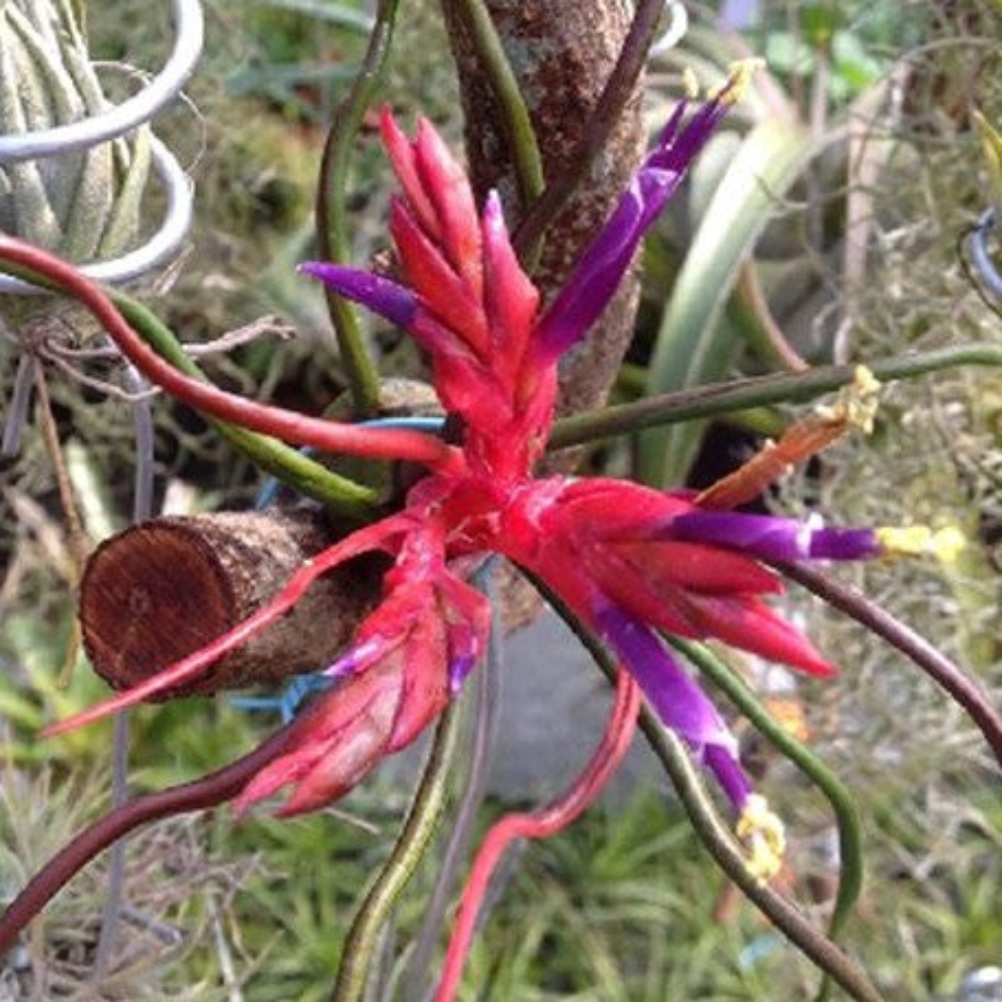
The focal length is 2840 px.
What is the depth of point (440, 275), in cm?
40.8
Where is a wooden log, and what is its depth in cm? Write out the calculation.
Location: (218, 594)
Endpoints: (80, 609), (379, 581)
Apparent size = √((379 - 80)² + (609 - 581)²) = 300 px
True size ≈ 5.0 cm
Distance = focal length · true size / apparent size = 2840 · 5.0 / 300 = 47.3 cm
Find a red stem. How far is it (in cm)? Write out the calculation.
Location: (240, 631)
Endpoints: (47, 737), (403, 517)
Apparent size = √((403 - 47)² + (737 - 517)²) = 418 px
True size ≈ 5.8 cm
Distance = focal length · true size / apparent size = 2840 · 5.8 / 418 = 39.4 cm
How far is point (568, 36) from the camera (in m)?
0.509
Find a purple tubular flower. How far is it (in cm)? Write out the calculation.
Location: (625, 231)
Endpoints: (543, 357), (710, 102)
Apparent size = √((710 - 543)² + (357 - 102)²) = 305 px
True size ≈ 4.4 cm
Distance = focal length · true size / apparent size = 2840 · 4.4 / 305 = 41.0 cm
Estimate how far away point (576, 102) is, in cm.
51.4
